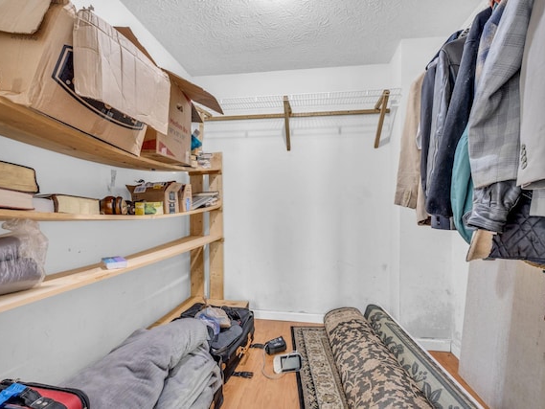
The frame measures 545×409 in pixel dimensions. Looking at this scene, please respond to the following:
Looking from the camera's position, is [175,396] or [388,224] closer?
[175,396]

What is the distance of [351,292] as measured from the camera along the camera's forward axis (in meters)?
2.19

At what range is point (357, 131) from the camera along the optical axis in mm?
2137

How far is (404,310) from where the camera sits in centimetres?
190

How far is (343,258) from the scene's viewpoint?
2.19m

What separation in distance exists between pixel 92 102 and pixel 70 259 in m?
0.74

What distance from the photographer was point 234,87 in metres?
2.29

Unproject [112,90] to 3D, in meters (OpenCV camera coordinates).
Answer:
(-0.51, -0.36, 0.79)

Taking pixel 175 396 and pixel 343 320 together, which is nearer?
pixel 175 396

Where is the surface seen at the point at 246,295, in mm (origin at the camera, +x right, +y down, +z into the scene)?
(-241, 849, 2315)

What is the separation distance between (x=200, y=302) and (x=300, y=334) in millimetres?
879

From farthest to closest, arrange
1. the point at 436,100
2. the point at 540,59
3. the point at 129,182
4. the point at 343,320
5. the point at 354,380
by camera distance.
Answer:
the point at 343,320, the point at 129,182, the point at 354,380, the point at 436,100, the point at 540,59

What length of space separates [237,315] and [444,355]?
155 centimetres

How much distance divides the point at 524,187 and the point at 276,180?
1.79 metres

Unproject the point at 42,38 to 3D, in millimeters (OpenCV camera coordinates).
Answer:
(-627, -452, 674)

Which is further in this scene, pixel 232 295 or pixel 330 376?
pixel 232 295

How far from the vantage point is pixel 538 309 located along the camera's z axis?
1.08m

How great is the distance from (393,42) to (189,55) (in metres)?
1.57

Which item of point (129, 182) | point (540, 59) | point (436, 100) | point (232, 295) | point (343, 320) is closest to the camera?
point (540, 59)

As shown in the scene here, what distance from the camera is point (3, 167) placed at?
0.71 m

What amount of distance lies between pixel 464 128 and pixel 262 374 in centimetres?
164

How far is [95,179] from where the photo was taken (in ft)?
4.25

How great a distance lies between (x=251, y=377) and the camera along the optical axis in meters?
1.52
